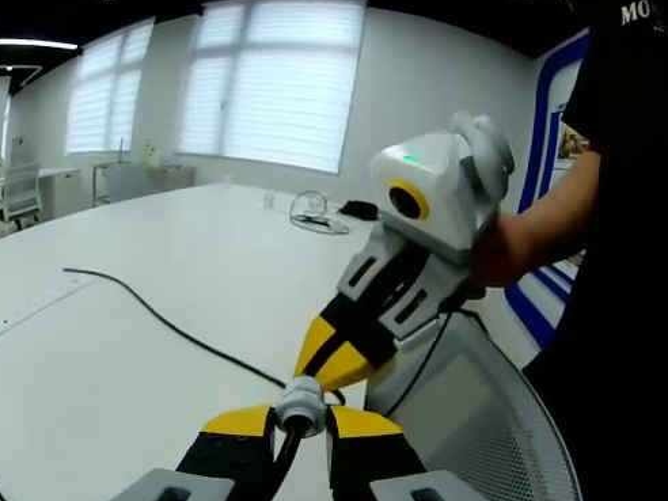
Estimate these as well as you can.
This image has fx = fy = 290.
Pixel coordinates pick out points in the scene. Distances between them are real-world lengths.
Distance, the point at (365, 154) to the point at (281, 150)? My estimate is 2.4 feet.
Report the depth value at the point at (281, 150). Somewhere near 7.9 feet.
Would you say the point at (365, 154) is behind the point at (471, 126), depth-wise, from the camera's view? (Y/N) Y
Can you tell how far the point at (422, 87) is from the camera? Maybe 6.6 feet.
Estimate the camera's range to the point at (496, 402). It's about 0.7 feet away.
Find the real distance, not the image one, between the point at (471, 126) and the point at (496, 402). Best guess: 0.8 feet.
